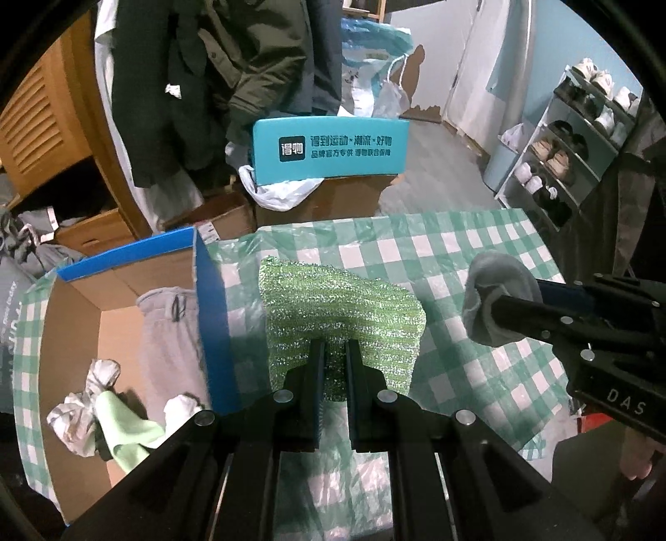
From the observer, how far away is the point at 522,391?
272mm

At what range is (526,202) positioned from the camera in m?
0.979

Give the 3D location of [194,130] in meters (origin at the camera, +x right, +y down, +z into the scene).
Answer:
(-0.283, -0.310, 0.404)

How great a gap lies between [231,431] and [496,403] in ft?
1.137

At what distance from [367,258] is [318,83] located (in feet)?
1.262

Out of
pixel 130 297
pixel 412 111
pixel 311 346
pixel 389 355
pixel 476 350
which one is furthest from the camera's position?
pixel 412 111

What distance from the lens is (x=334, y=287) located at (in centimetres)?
13.4

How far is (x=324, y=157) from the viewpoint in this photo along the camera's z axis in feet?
1.582

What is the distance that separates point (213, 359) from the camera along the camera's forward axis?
0.183 meters

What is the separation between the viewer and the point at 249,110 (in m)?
0.368

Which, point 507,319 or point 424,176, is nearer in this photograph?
point 507,319

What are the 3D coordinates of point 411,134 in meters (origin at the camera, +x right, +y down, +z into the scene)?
(0.504, -0.926, 1.368)

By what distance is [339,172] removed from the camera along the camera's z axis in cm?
51.4

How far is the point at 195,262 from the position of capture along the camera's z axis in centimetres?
19.3

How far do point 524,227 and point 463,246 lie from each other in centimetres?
20.5

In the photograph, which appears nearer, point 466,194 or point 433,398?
point 433,398

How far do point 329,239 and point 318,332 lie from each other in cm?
24.2

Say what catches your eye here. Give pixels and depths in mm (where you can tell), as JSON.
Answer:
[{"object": "green scrubbing cloth", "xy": [341, 308], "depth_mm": 133}, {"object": "blue box", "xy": [217, 316]}]
